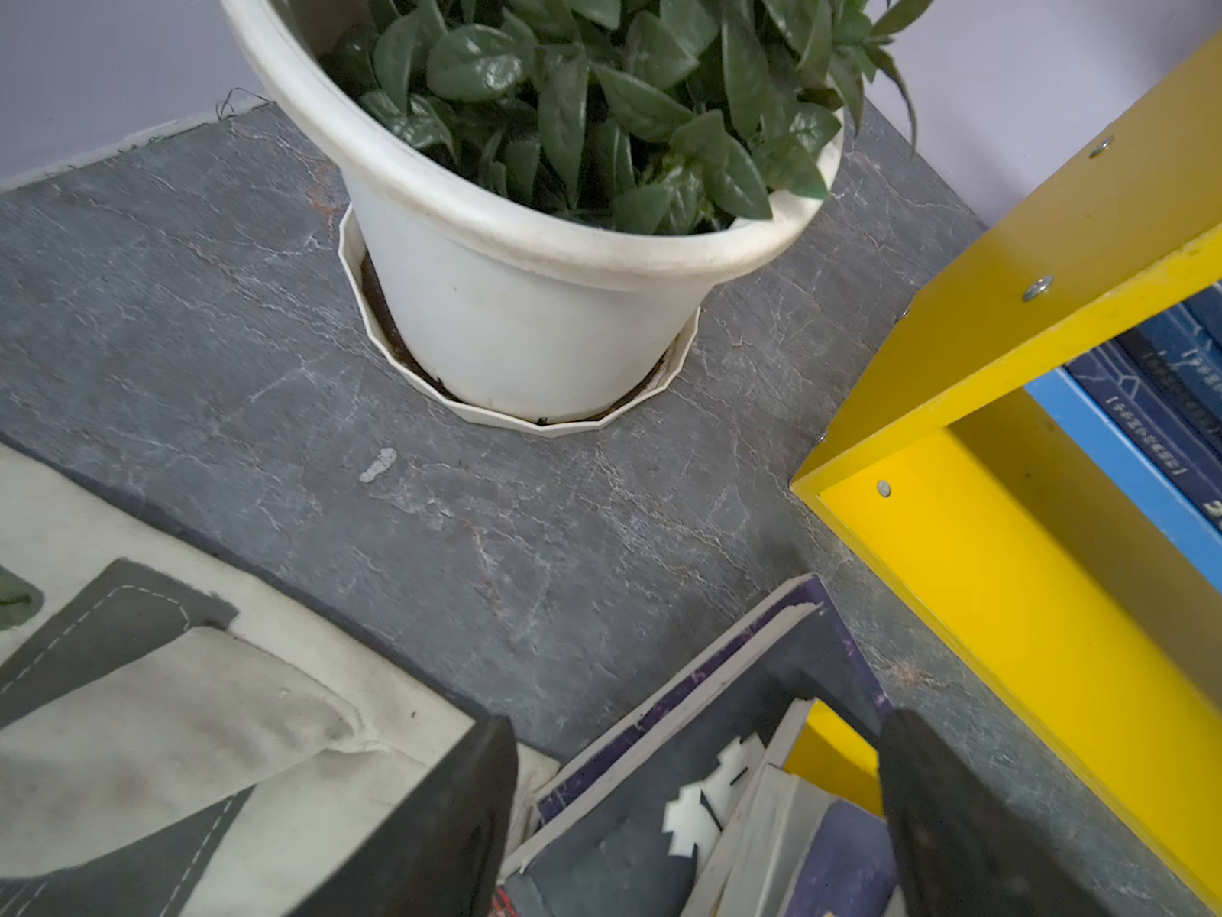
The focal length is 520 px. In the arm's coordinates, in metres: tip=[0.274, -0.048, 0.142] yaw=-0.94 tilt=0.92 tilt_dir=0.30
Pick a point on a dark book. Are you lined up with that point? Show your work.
Dark book: at (1139, 409)
Where the gripper would land if it went straight down: (551, 712)
Offset right in the picture ~ 0.142 m
Offset up in the picture ~ 0.081 m
Picture right, in the arm's axes = (cos(yaw), sin(yaw)) = (cos(-0.94), sin(-0.94)) = (0.590, -0.808)
Picture up, in the arm's axes = (-sin(yaw), cos(yaw)) = (0.808, 0.590)
Move = offset right * picture right + offset up * picture up = 0.142 * (0.590, -0.808) + 0.081 * (0.808, 0.590) = (0.149, -0.067) m
Goal = tip + move = (0.274, -0.048) + (0.149, -0.067) = (0.423, -0.115) m
Distance to move = sqrt(0.149**2 + (-0.067)**2) = 0.163 m
Lined up (within 0.02 m)? 0.163 >= 0.02, so no
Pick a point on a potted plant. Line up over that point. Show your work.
Potted plant: at (518, 173)
Where the gripper would land if it went straight down: (551, 712)
Offset right in the picture ~ -0.041 m
Offset up in the picture ~ 0.122 m
Picture right, in the arm's axes = (cos(yaw), sin(yaw)) = (cos(-0.94), sin(-0.94)) = (0.590, -0.808)
Picture up, in the arm's axes = (-sin(yaw), cos(yaw)) = (0.808, 0.590)
Move = offset right * picture right + offset up * picture up = -0.041 * (0.590, -0.808) + 0.122 * (0.808, 0.590) = (0.074, 0.105) m
Goal = tip + move = (0.274, -0.048) + (0.074, 0.105) = (0.348, 0.057) m
Distance to move = sqrt(0.074**2 + 0.105**2) = 0.128 m
Lined up already (within 0.02 m)? 0.128 >= 0.02, so no
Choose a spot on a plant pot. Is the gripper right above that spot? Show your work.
Plant pot: at (538, 310)
Where the gripper would land if it went straight down: (551, 712)
Offset right in the picture ~ -0.031 m
Offset up in the picture ~ 0.105 m
Picture right, in the arm's axes = (cos(yaw), sin(yaw)) = (cos(-0.94), sin(-0.94)) = (0.590, -0.808)
Picture up, in the arm's axes = (-sin(yaw), cos(yaw)) = (0.808, 0.590)
Move = offset right * picture right + offset up * picture up = -0.031 * (0.590, -0.808) + 0.105 * (0.808, 0.590) = (0.067, 0.087) m
Goal = tip + move = (0.274, -0.048) + (0.067, 0.087) = (0.341, 0.039) m
Distance to move = sqrt(0.067**2 + 0.087**2) = 0.110 m
Lined up (within 0.02 m)? 0.110 >= 0.02, so no
